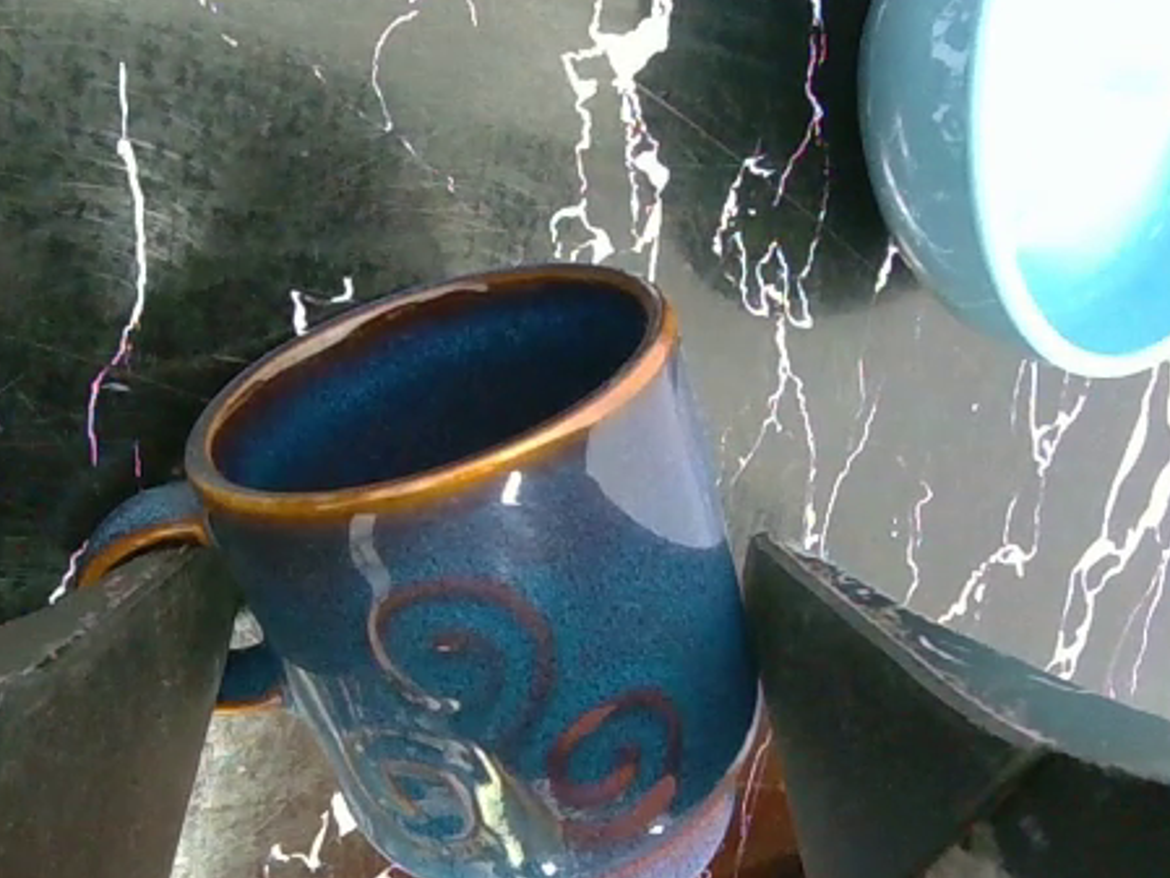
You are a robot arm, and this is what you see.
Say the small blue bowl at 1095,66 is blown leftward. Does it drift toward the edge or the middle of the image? The middle
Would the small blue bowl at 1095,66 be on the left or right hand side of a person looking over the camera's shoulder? Right
